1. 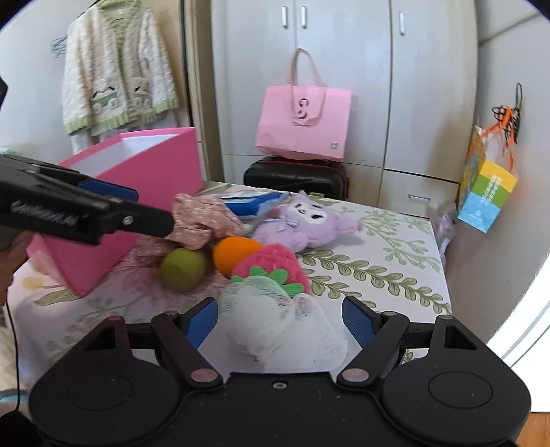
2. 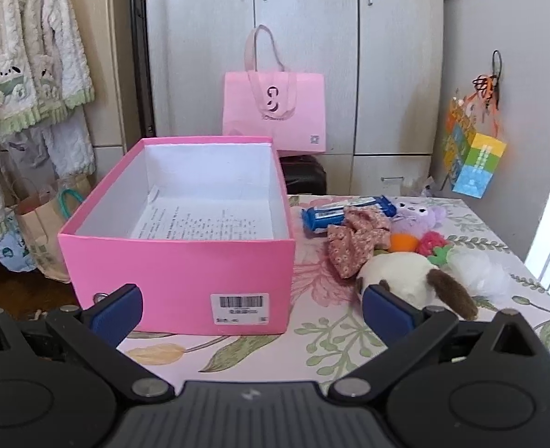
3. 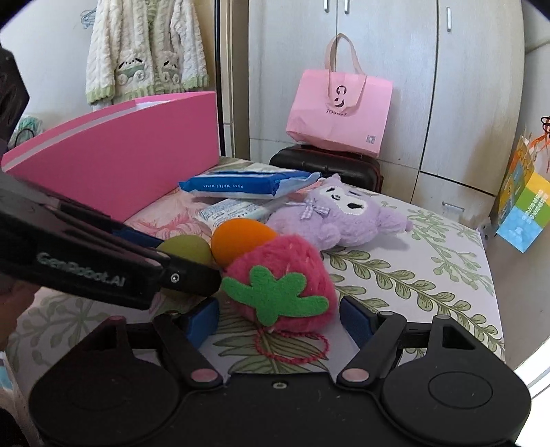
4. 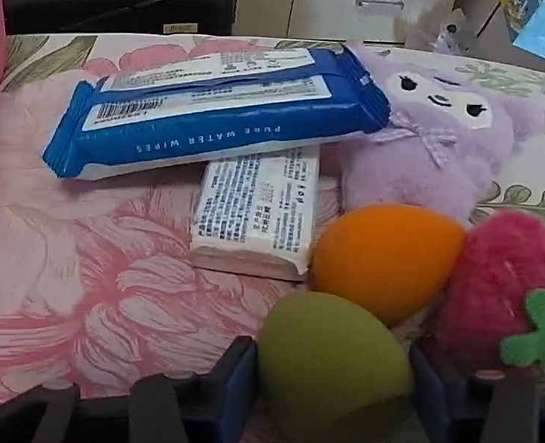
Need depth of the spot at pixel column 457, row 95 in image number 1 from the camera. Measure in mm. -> 664 mm
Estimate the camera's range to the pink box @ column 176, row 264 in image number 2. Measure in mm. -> 268 mm
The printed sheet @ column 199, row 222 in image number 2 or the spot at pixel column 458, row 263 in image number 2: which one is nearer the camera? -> The spot at pixel column 458, row 263 in image number 2
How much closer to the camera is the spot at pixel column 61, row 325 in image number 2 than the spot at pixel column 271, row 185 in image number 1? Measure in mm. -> 787 mm
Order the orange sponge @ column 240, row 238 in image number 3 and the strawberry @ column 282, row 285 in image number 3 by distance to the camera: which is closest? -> The strawberry
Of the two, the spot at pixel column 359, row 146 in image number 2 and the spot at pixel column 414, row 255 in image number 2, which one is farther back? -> The spot at pixel column 359, row 146 in image number 2
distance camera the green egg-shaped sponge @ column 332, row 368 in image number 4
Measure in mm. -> 128 mm
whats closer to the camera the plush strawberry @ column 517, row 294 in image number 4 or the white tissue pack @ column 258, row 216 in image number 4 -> The plush strawberry
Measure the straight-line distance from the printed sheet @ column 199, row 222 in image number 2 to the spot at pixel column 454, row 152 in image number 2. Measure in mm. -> 810 mm
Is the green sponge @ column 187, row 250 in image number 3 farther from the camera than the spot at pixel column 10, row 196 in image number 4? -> No
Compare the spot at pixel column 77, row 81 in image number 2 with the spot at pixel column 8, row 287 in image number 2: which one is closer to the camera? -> The spot at pixel column 77, row 81 in image number 2
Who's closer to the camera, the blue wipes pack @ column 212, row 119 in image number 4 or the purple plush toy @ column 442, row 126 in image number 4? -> The blue wipes pack
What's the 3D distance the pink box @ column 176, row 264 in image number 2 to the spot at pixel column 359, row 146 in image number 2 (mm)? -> 1073 mm
